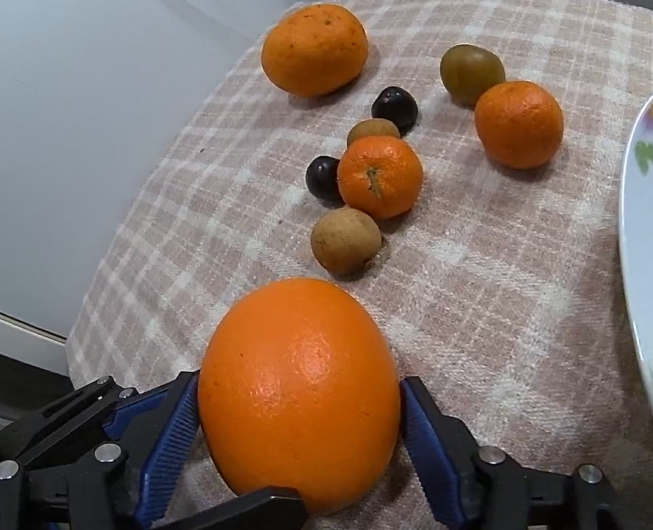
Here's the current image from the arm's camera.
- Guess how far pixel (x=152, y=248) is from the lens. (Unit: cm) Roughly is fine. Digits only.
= 26
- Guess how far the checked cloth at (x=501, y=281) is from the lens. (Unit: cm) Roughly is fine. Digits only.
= 13
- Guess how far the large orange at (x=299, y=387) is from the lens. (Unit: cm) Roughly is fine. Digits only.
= 9
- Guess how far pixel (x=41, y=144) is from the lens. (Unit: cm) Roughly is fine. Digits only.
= 25
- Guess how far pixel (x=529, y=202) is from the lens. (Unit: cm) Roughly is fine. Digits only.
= 13
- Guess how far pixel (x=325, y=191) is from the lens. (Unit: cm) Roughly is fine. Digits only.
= 18
